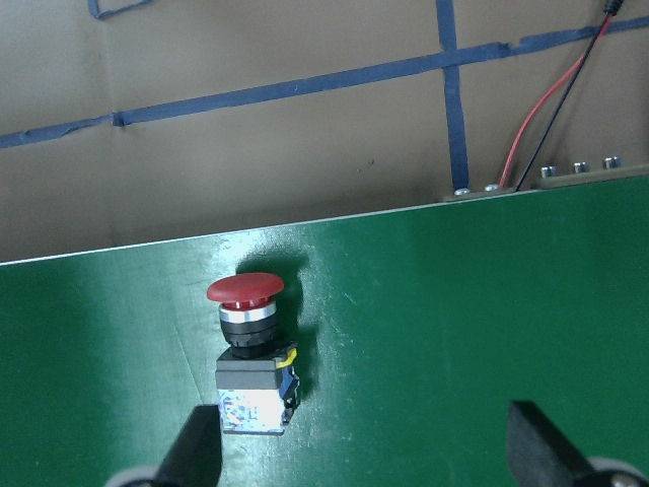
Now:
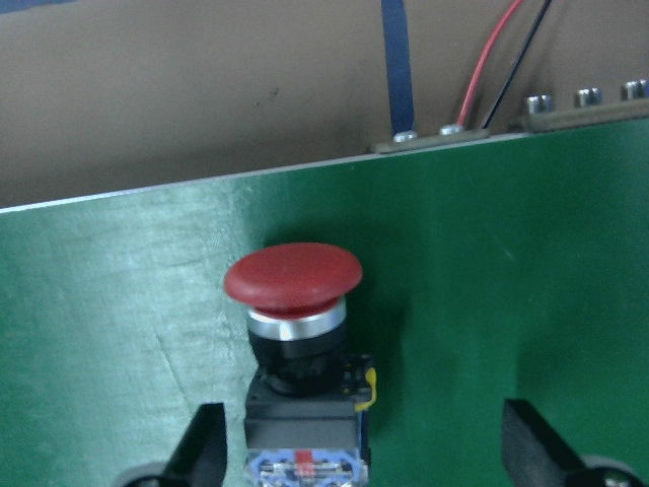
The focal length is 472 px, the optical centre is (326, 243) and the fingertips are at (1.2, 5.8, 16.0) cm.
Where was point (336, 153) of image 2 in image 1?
[411, 203]
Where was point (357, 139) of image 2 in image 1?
[428, 193]
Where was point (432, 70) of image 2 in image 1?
[481, 148]
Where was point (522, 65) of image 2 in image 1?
[546, 143]
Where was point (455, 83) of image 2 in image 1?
[498, 156]
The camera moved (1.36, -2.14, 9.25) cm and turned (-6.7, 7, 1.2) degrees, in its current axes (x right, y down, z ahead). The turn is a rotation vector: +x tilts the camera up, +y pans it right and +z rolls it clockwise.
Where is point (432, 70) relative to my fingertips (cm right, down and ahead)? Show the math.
Same point in image 1: (481, 148)
Lens distortion: small
With the camera's turn undone = (481, 148) rotated by (6.7, -7, -1.2) degrees = (420, 90)
Disparity in y = 90 - 70 = 20 px
Pixels from centre = 90 - 243 = -153 px
Depth = (focal length * move down - pixels from centre * move ahead) / disparity = (472 * (-2.14) - (-153) * 9.25) / 20 = (-1010.08 - (-1415.25)) / 20 = 405.17 / 20 = 20.3 cm
Right of the camera = (x - centre x) * depth / focal length = (432 - 326) * 20.3 / 472 = 4.6 cm
Down from the camera = (y - centre y) * depth / focal length = (70 - 243) * 20.3 / 472 = -7.4 cm
From the fingertips = (right, down, depth) - fingertips = (4.6, -7.4, 20.3) - (1.2, 5.8, 16.0) = (3.4, -13.2, 4.3) cm
Would the fingertips close on that exact spot? no
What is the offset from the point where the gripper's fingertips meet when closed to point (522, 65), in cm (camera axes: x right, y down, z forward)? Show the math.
Same point in image 1: (546, 143)
Lens distortion: small
With the camera's turn undone = (546, 143) rotated by (6.7, -7, -1.2) degrees = (482, 86)
Disparity in x = 482 - 522 = -40 px
Pixels from centre = 482 - 326 = 156 px
Depth = (focal length * move right - pixels from centre * move ahead) / disparity = (472 * 1.36 - 156 * 9.25) / (-40) = (641.92 - 1443) / (-40) = -801.08 / (-40) = 20.0 cm
Right of the camera = (x - centre x) * depth / focal length = (522 - 326) * 20.0 / 472 = 8.3 cm
Down from the camera = (y - centre y) * depth / focal length = (65 - 243) * 20.0 / 472 = -7.5 cm
From the fingertips = (right, down, depth) - fingertips = (8.3, -7.5, 20.0) - (1.2, 5.8, 16.0) = (7.1, -13.3, 4.0) cm
Would the fingertips close on that exact spot? no
